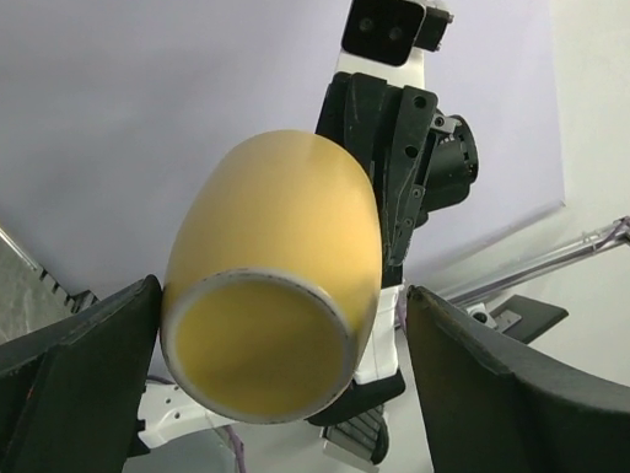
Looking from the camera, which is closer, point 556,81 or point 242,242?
point 242,242

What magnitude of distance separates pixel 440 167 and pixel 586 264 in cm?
81.3

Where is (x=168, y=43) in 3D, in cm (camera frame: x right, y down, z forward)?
(-19.6, -25.9, 63.7)

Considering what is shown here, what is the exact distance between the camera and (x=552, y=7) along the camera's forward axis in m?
0.72

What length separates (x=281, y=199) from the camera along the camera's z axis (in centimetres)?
14.3

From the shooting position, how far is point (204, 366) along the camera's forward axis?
13.8cm

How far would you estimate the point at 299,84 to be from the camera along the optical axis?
0.70 m

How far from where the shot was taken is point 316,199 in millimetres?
148

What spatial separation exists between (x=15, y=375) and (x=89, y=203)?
2.416ft

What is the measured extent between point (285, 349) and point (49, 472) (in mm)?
65

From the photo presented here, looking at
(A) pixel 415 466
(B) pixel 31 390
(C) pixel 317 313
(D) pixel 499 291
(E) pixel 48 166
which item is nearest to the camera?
(B) pixel 31 390

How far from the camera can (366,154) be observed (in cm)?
24.6

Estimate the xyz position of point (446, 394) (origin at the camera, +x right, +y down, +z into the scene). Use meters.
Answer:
(0.029, 0.035, 0.106)

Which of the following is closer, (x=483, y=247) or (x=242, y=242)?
(x=242, y=242)

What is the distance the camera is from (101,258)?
798mm

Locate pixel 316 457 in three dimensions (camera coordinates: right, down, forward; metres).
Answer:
(0.003, 0.614, 1.332)

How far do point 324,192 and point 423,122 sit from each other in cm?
12.9

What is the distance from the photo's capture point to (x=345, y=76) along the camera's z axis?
278 mm

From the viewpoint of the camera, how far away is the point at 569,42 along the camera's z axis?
761 millimetres

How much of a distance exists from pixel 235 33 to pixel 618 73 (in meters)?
0.64

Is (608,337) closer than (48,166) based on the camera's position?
No

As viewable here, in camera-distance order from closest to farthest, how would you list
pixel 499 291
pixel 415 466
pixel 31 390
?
pixel 31 390 < pixel 499 291 < pixel 415 466

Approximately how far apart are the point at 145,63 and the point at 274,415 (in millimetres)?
616
